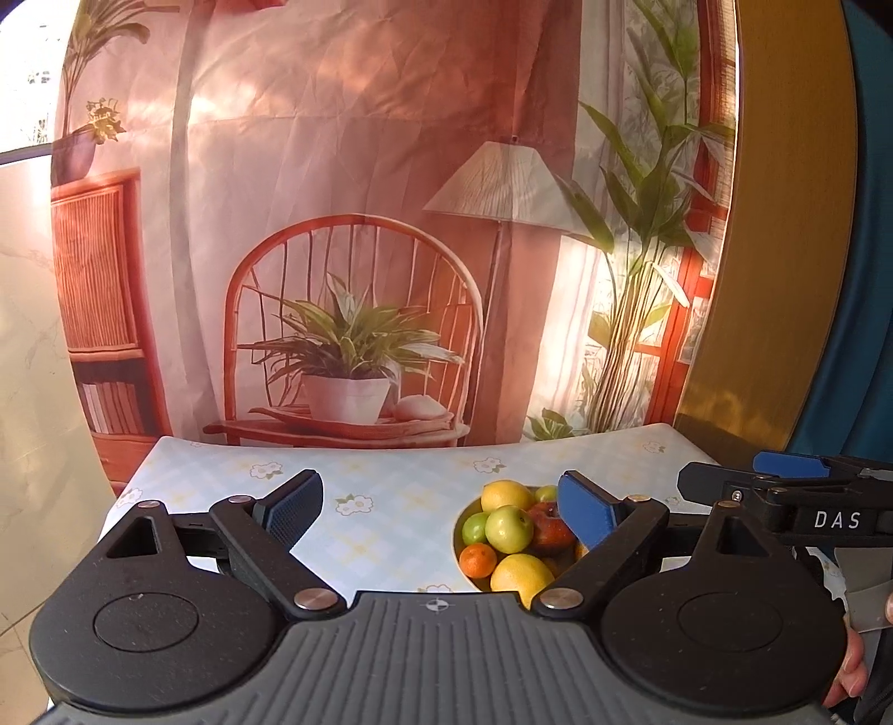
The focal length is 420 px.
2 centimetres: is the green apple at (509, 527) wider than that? Yes.
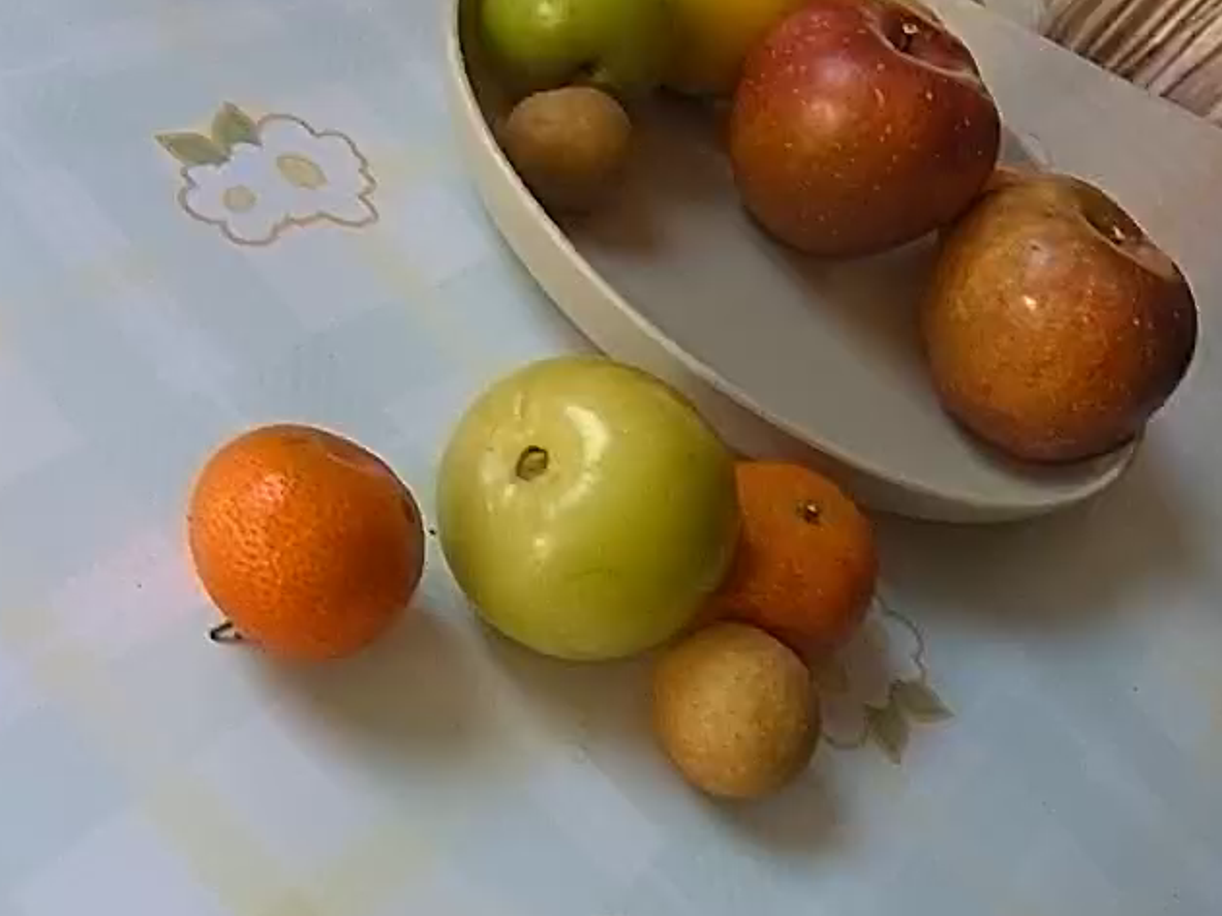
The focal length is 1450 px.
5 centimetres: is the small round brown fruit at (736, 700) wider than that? No.
